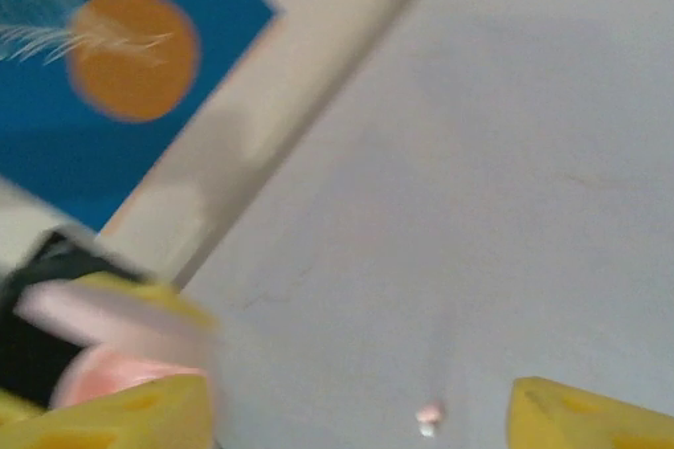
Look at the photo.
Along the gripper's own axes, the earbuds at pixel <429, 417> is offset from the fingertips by 5.8 centimetres right, 25.7 centimetres down and 22.7 centimetres forward.
